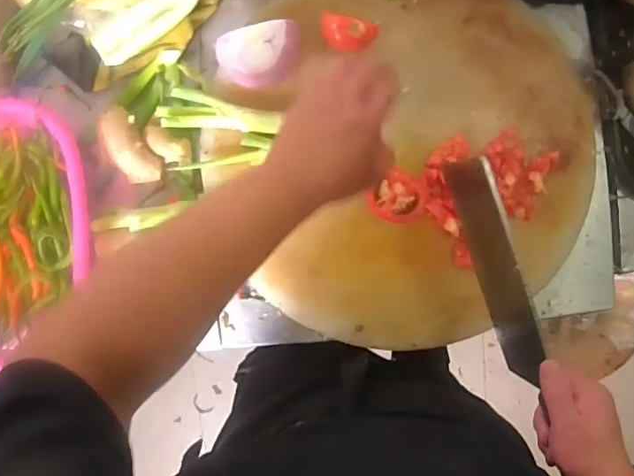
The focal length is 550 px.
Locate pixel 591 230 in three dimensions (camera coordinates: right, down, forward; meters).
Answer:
(0.318, -0.005, 0.575)

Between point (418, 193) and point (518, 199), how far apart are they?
4.48 inches

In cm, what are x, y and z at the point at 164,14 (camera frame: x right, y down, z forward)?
(-17.2, -24.1, 54.7)

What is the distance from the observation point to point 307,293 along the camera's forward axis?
576 millimetres

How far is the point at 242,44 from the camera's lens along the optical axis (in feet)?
1.659

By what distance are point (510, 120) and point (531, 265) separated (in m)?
0.160

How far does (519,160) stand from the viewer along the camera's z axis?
54.8 cm

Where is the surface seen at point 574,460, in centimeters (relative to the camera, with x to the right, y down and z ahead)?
(20.0, 18.2, 37.3)

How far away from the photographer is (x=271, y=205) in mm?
420

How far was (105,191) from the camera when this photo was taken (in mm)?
607

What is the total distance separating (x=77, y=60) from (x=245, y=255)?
13.99 inches

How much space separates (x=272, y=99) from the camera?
535 millimetres

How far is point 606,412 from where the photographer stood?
391mm

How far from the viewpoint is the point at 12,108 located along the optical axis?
525 millimetres

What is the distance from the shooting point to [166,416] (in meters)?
1.388
